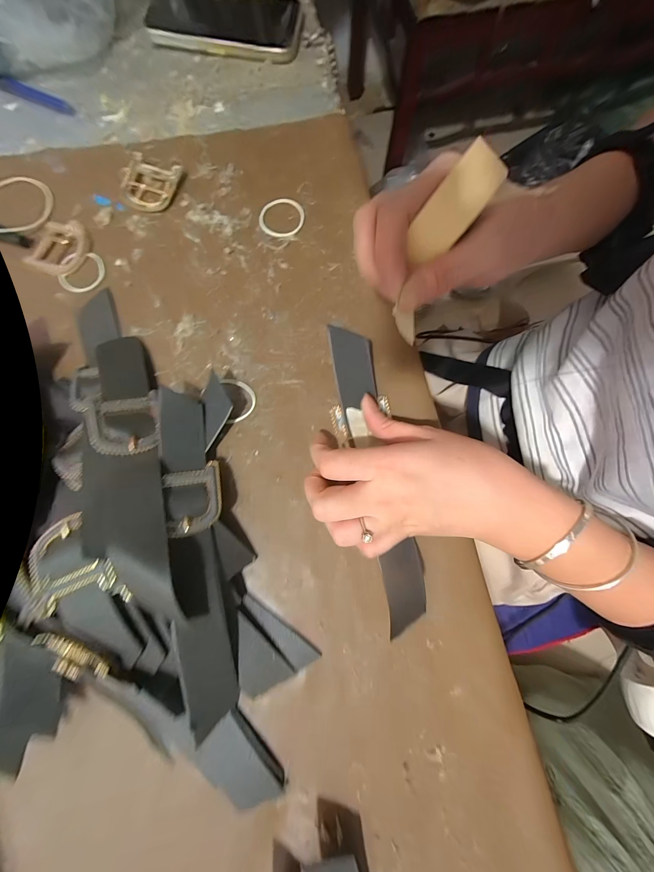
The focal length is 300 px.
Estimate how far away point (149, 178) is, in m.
0.272
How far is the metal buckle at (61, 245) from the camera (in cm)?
26.5
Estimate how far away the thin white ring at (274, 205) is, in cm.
27.4
